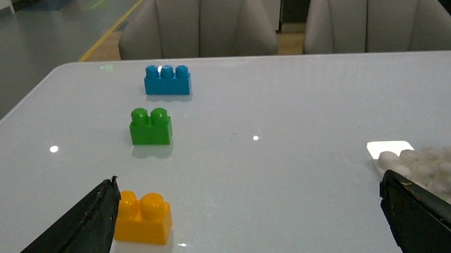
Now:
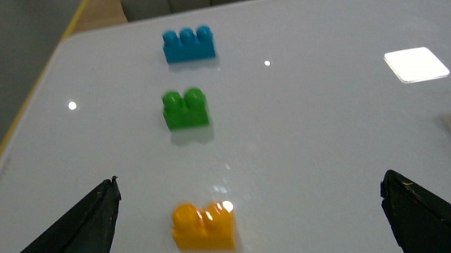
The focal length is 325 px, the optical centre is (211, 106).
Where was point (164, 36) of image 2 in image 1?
[146, 68]
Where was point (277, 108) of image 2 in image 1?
[233, 139]
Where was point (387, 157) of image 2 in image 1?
[320, 187]
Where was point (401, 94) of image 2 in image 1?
[343, 141]
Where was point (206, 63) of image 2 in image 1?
[180, 98]
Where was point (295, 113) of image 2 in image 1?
[248, 144]
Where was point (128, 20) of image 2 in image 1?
[121, 59]
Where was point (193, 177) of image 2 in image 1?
[144, 183]
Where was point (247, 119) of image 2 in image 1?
[205, 144]
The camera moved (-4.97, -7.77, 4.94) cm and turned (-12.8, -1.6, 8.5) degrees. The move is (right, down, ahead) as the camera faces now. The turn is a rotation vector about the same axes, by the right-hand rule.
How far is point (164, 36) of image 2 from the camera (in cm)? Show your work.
Match in image 1: (146, 68)
Lens distortion: small
With the camera's turn undone = (146, 68) rotated by (12.8, 1.6, -8.5) degrees = (142, 2)
Disparity in y = 2 - 36 = -34 px
Pixels from centre = 2 - 106 = -104 px
Depth = (focal length × move down - pixels from centre × move ahead) / disparity = (325 × (-7.77) - (-104) × 4.94) / (-34) = (-2525.25 - (-513.76)) / (-34) = -2011.49 / (-34) = 59.2 cm
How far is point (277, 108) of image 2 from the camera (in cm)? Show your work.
Match in image 1: (233, 139)
Lens distortion: small
With the camera's turn undone = (233, 139) rotated by (12.8, 1.6, -8.5) degrees = (241, 62)
Disparity in y = 62 - 108 = -46 px
Pixels from centre = 62 - 106 = -44 px
Depth = (focal length × move down - pixels from centre × move ahead) / disparity = (325 × (-7.77) - (-44) × 4.94) / (-46) = (-2525.25 - (-217.36)) / (-46) = -2307.89 / (-46) = 50.2 cm
